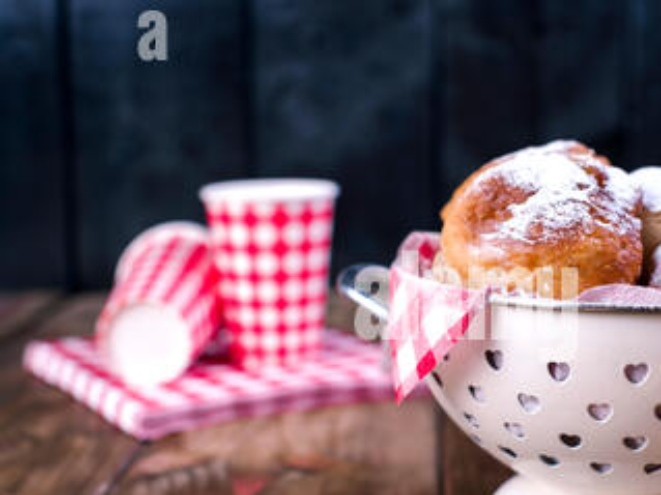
What's the grasp width for the red checkered paper cup located at column 272, row 266? Report lengths in inches. Tell me briefly.
Answer: 2.4 inches or so.
how wide the powdered doughnut located at column 543, row 222 is? Report lengths in inches. Tell me briefly.
Answer: It measures about 2.8 inches.
What is the real-world size of the red checkered paper cup located at column 272, row 266 at its longest? Report lengths in inches. Tell me briefly.
Answer: I'd say 3.9 inches.
In this picture, how far from the camera is the powdered doughnut located at column 543, row 222? Report lengths in inches. Tell me briefly.
Answer: Its depth is about 24.1 inches.
Where along the depth axis is the red checkered paper cup located at column 272, row 266, counting from the camera? Report lengths in inches. Tell me briefly.
Answer: The camera is 36.2 inches from the red checkered paper cup located at column 272, row 266.
